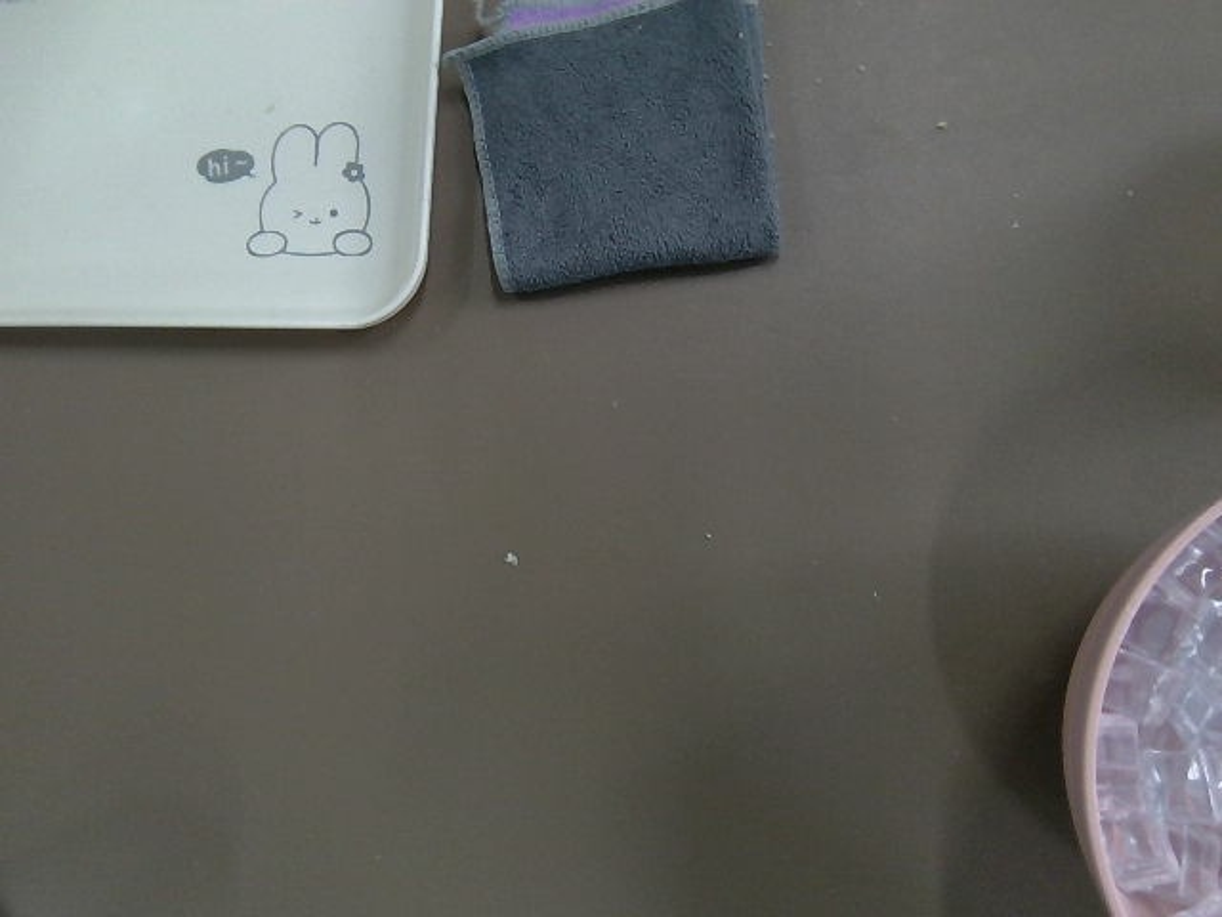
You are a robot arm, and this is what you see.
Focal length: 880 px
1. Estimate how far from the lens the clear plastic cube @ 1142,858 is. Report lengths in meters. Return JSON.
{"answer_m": 0.289}
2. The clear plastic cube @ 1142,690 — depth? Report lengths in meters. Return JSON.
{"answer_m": 0.288}
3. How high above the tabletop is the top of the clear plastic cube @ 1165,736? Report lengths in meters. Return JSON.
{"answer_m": 0.051}
